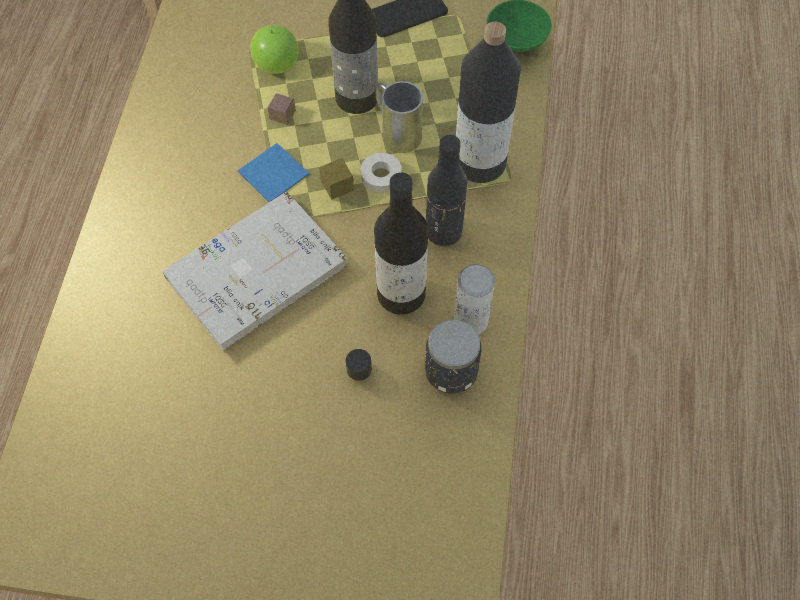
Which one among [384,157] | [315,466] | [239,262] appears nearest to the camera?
[315,466]

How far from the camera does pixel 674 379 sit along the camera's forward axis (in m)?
2.253

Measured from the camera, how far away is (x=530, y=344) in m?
2.296

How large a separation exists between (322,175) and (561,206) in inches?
40.25

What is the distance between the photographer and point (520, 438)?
2.187m

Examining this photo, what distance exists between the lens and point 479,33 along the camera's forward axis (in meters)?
1.796

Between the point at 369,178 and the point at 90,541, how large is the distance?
2.306 feet

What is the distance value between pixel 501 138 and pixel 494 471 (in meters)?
0.517

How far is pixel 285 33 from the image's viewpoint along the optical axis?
1698 mm

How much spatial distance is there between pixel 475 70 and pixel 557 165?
45.34 inches

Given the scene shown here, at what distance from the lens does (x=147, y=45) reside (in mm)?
1785

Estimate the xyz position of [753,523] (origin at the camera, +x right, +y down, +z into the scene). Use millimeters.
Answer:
(752, 476, 2096)

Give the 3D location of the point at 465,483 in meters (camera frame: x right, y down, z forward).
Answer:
(0.093, 0.260, 1.396)

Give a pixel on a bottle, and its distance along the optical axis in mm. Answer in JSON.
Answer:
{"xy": [487, 105], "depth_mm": 1461}

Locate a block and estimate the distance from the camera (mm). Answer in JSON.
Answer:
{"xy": [336, 178], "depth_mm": 1592}

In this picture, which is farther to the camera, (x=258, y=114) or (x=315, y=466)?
(x=258, y=114)

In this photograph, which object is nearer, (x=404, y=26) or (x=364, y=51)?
(x=364, y=51)

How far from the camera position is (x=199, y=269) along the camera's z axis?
1.534 meters

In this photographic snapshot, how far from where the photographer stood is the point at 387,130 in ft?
5.348
